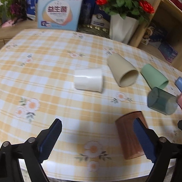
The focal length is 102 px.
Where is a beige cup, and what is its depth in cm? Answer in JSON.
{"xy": [122, 70], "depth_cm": 27.2}
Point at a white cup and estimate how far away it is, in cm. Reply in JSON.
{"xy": [88, 79], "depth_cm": 23.5}
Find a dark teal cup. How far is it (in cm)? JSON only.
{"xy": [161, 101], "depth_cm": 25.0}
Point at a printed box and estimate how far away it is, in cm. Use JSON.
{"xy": [59, 12], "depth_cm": 43.6}
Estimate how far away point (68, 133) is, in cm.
19.8
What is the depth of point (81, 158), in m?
0.17
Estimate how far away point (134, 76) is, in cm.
30.9
